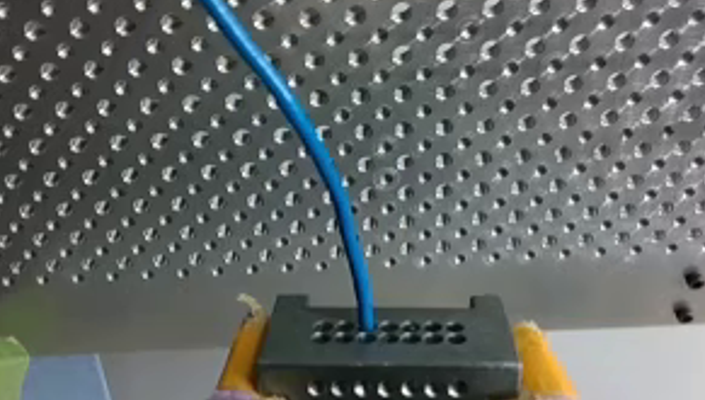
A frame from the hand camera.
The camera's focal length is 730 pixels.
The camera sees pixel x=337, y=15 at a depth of 324 mm.
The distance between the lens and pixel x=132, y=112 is 356 mm.
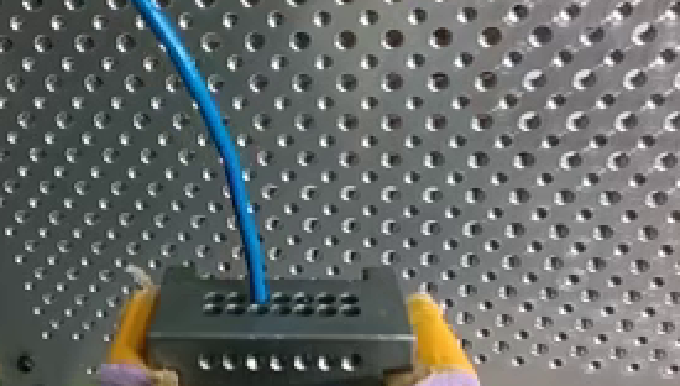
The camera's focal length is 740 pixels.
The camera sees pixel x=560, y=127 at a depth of 342 mm.
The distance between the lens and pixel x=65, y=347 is 453 mm.
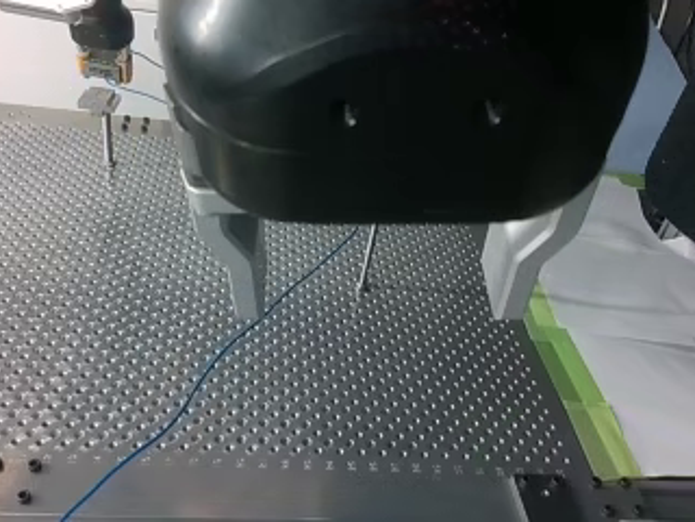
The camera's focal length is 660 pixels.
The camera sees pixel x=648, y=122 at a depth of 1319 mm.
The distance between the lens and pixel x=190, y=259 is 791 mm.
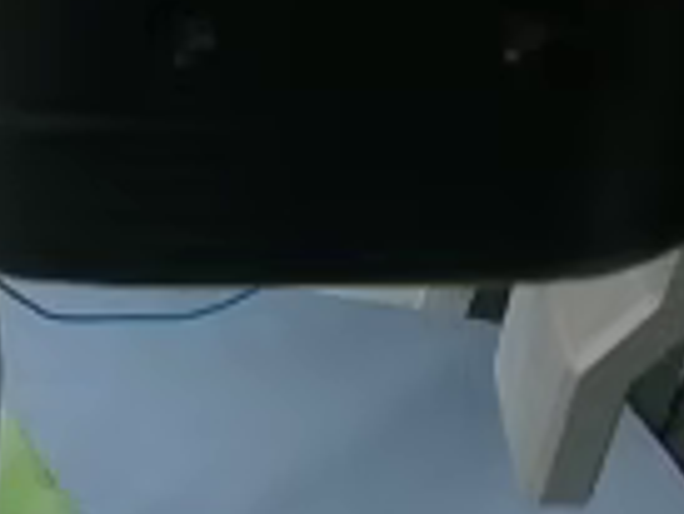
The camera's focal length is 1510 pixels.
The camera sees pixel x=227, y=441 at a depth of 1070 mm.
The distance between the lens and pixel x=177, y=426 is 1067 mm.
